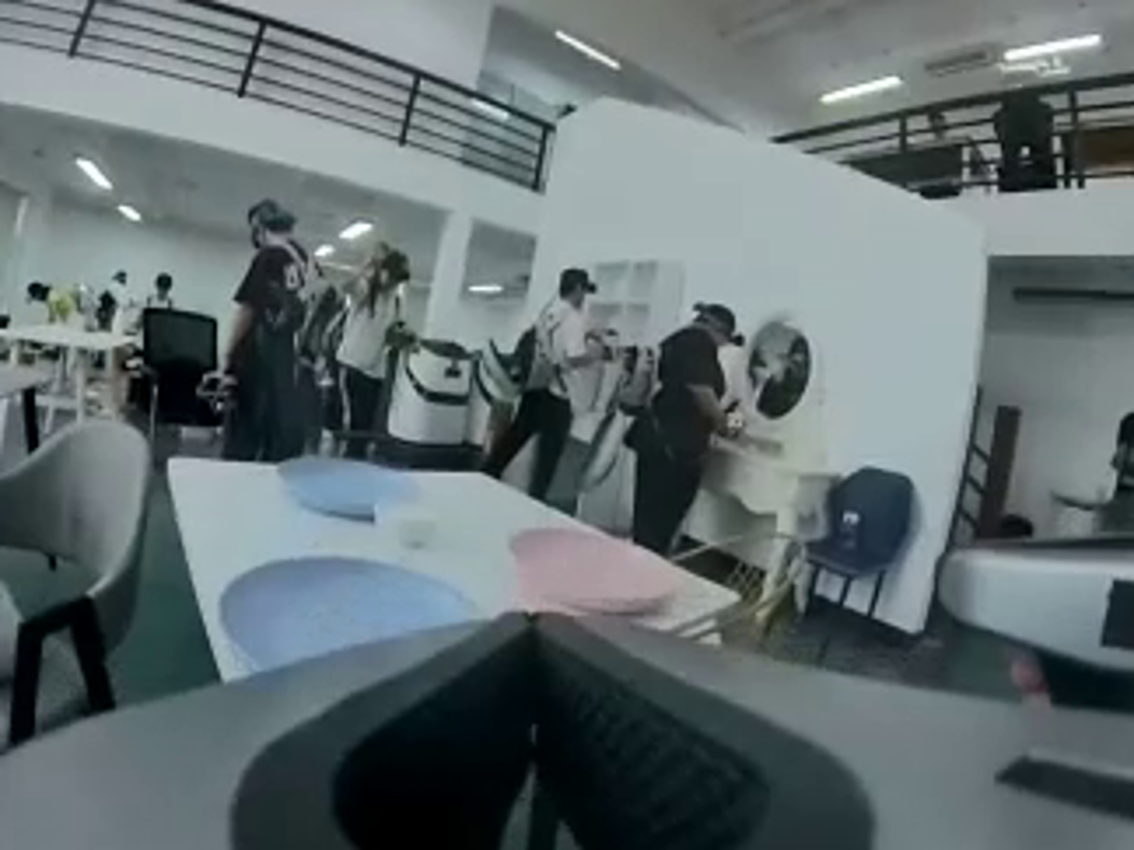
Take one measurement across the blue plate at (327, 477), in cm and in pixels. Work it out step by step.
Real span ≈ 22.5 cm
Edge pixels: (286, 480), (415, 498)
Span in pixels = √((415 − 286)² + (498 − 480)²) = 130 px
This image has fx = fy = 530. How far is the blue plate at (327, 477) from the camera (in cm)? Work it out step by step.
Depth = focal length × real span ÷ span in pixels = 530 × 22.5 ÷ 130 = 91.7 cm
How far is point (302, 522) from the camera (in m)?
0.711
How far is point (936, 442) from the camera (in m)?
2.065
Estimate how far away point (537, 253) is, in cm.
517.0
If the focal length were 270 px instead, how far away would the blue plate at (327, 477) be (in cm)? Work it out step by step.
Depth = focal length × real span ÷ span in pixels = 270 × 22.5 ÷ 130 = 46.7 cm
